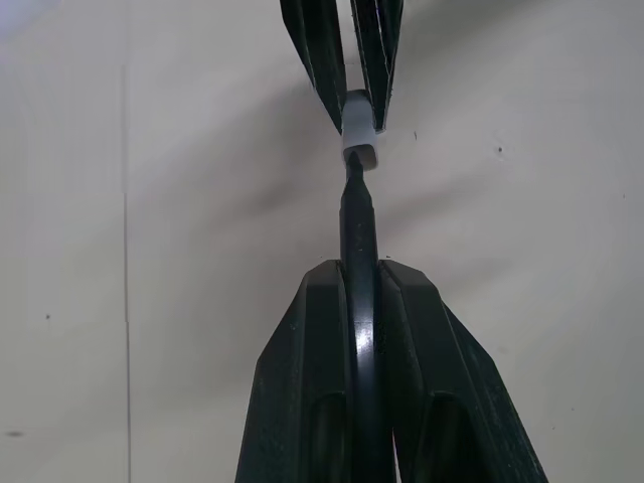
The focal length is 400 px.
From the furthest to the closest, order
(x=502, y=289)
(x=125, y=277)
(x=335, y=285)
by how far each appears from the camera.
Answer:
1. (x=125, y=277)
2. (x=502, y=289)
3. (x=335, y=285)

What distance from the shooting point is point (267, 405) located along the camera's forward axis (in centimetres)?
6.0

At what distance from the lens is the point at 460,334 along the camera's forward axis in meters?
0.068

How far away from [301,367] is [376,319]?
0.077 ft

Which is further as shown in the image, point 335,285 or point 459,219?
point 459,219

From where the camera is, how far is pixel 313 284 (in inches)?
3.15

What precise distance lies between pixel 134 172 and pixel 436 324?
0.273 metres

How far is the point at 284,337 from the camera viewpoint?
70 millimetres

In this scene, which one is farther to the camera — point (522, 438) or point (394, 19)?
point (394, 19)

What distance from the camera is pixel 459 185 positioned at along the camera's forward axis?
18.9 cm

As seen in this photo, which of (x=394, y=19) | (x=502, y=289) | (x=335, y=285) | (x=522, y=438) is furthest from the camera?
(x=502, y=289)

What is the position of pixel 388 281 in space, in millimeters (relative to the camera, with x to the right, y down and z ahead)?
(13, 8, 80)

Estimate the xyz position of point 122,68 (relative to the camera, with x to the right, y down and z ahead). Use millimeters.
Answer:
(-174, -152, 341)

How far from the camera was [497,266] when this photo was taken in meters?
0.170

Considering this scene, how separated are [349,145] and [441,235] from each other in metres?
0.091

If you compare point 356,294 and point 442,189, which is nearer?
point 356,294

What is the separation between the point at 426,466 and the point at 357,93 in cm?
10.0

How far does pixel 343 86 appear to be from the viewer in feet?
0.402

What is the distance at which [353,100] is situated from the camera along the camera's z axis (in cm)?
11.8

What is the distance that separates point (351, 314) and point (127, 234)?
0.740 ft

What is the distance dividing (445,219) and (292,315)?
13.0 centimetres

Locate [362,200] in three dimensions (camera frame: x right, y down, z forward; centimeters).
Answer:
(1.0, -1.1, 10.2)

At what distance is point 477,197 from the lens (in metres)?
0.184
